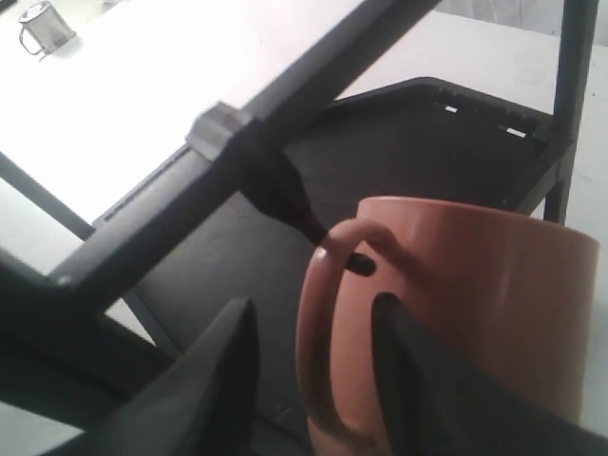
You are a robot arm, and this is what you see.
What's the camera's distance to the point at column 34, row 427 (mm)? 452 millimetres
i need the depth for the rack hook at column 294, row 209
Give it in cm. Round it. 12 centimetres
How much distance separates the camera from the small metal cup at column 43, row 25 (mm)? 1046 millimetres
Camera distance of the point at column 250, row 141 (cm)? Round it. 11 centimetres
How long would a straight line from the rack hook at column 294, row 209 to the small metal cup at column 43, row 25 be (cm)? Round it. 116 centimetres
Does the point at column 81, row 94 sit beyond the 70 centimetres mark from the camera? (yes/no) Yes
